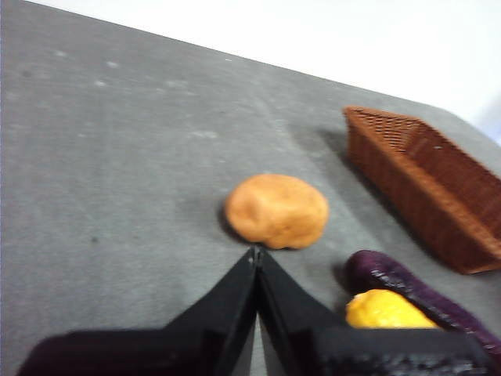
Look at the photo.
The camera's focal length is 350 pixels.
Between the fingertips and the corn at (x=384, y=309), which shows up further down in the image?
The corn at (x=384, y=309).

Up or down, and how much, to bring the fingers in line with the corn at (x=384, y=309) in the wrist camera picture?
Down: 9.3 centimeters.

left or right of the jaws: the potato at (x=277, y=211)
Right.

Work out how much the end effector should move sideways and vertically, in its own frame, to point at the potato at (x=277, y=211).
Right: 1.6 centimeters; down: 3.9 centimeters.

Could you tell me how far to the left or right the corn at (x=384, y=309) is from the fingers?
Right: 8.9 centimeters.

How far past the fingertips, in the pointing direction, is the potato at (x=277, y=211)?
13.3 centimeters.

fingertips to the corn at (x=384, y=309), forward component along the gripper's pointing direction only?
8.7 centimeters.

